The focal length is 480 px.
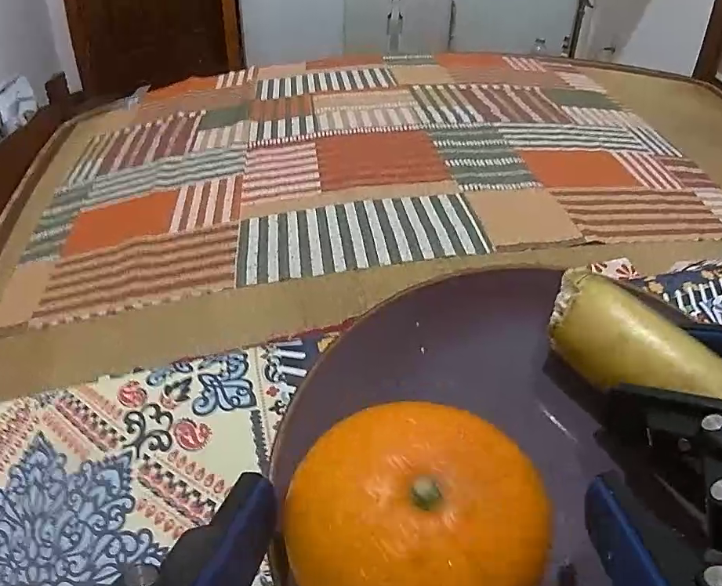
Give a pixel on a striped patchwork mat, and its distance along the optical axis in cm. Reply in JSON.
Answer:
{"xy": [352, 192], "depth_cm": 63.7}

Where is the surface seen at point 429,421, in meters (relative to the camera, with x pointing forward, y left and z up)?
(0.104, -0.015, -0.029)

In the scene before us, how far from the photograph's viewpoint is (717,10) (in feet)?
3.420

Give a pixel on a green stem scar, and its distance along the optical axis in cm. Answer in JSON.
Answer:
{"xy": [426, 491], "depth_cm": 9.1}

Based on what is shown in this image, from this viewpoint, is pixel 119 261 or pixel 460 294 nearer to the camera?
pixel 460 294

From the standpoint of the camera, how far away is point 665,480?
5.41 inches

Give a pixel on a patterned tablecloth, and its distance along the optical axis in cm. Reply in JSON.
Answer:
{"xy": [38, 489], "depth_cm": 16.5}

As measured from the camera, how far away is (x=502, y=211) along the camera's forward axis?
599 mm

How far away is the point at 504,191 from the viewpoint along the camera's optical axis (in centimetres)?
63.1

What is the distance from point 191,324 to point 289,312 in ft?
0.347

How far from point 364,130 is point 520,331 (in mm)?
658

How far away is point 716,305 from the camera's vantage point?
0.215 meters

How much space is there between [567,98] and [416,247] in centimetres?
64.7

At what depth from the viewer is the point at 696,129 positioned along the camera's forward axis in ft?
2.868

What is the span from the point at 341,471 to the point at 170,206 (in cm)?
63.6

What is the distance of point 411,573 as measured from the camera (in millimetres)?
83

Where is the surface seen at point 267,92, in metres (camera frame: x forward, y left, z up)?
(0.937, 0.204, 0.419)

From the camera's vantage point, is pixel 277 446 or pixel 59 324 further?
pixel 59 324

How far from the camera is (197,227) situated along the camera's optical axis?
1.989 feet

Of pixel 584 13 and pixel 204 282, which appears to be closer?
pixel 204 282
